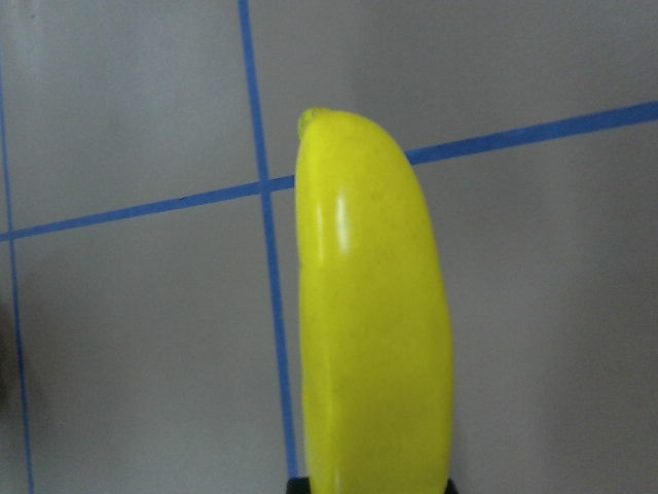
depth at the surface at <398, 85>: 13 inches
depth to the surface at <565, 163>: 11 inches
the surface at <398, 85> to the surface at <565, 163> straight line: 5 inches
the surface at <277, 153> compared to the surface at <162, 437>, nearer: The surface at <277, 153>
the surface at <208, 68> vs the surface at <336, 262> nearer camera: The surface at <336, 262>
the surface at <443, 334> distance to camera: 5 inches
